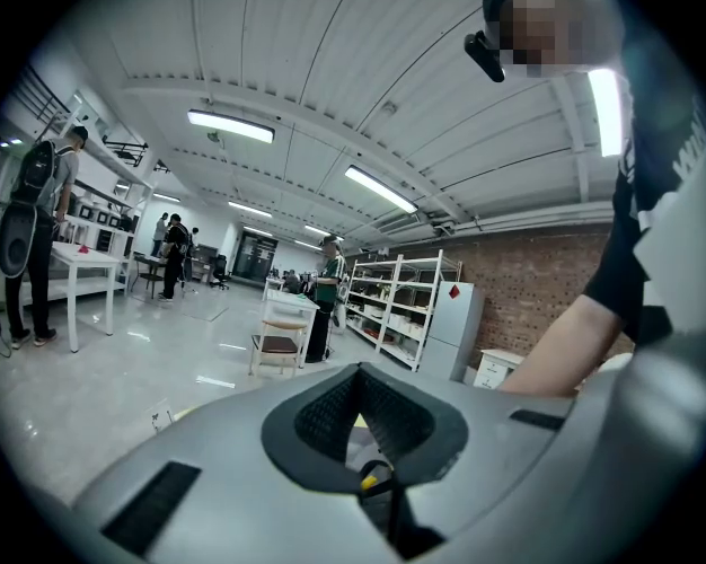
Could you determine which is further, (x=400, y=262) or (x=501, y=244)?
(x=400, y=262)

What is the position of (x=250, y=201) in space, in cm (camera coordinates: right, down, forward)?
(-303.7, -240.0, 434.0)

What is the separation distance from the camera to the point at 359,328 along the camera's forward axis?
13.289 feet

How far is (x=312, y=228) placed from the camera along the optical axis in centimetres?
472.9

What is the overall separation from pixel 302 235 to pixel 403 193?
3.374 m

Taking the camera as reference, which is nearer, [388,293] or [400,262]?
[400,262]

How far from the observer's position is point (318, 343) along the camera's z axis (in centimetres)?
215.2

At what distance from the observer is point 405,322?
9.362ft

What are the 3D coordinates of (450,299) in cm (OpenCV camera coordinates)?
(137.3, 24.9, 220.2)

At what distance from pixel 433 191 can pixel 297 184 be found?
268.9 centimetres

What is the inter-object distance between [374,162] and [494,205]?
205.1 centimetres

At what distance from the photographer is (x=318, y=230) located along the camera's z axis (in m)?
4.764

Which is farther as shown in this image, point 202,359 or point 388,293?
point 388,293

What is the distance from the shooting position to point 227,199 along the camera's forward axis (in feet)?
13.060

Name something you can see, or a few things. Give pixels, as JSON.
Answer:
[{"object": "brick wall", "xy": [519, 299]}]

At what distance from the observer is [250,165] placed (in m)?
2.680

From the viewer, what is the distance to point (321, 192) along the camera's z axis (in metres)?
3.366

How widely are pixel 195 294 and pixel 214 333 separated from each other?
2266mm
